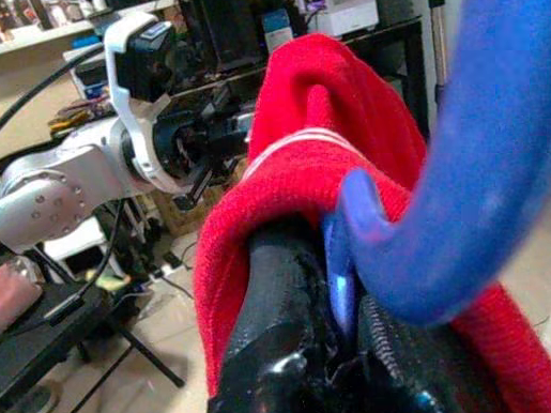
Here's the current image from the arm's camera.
shallower of the spot at pixel (346,371) and the spot at pixel (18,310): The spot at pixel (346,371).
depth reading for the spot at pixel (284,214): 8.1 centimetres.
viewer distance to the spot at pixel (274,262): 7.3 centimetres.
the spot at pixel (175,132) z distance from camera: 29.9 centimetres.
